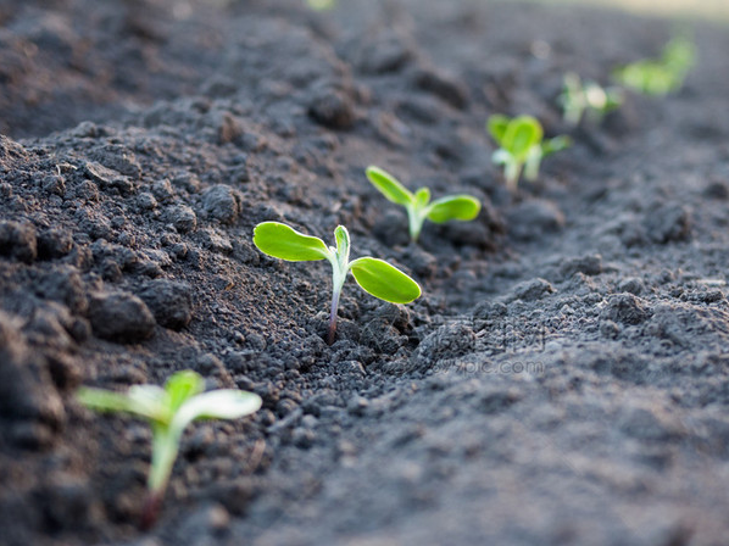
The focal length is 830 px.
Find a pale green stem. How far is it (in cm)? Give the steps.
Pixel: (335, 300)
Endpoints: (329, 344), (339, 265)
Apparent size = sqrt((339 - 329)^2 + (344 - 265)^2) = 80 px
Real size ≈ 3.0 cm
Depth = focal length * real size / apparent size = 830 * 3.0 / 80 = 31.1 cm
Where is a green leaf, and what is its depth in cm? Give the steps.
Pixel: (217, 407)
Endpoints: (173, 417), (260, 397)
Apparent size = sqrt((260 - 173)^2 + (417 - 397)^2) = 89 px
Real size ≈ 2.4 cm
Depth = focal length * real size / apparent size = 830 * 2.4 / 89 = 22.4 cm
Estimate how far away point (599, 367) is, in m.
0.28
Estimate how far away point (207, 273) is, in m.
0.31
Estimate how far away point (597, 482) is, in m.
0.22
